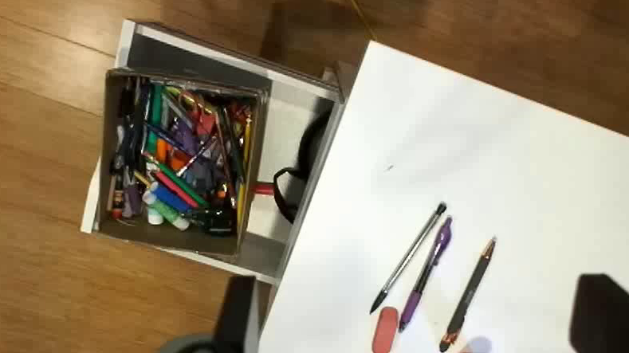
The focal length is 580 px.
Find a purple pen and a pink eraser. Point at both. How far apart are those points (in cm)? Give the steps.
Purple pen: pixel (444, 235), depth ≈ 61.2 cm
Pink eraser: pixel (387, 325), depth ≈ 64.7 cm
Offset in the image plane ≈ 11.4 cm
Depth offset = 64.7 − 61.2 = 3.5 cm
Distance = √(offset in the image plane² + depth offset²) = √(11.4² + 3.5²) = 11.9 cm
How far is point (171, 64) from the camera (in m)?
0.837
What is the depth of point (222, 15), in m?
1.243
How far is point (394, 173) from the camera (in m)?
0.593
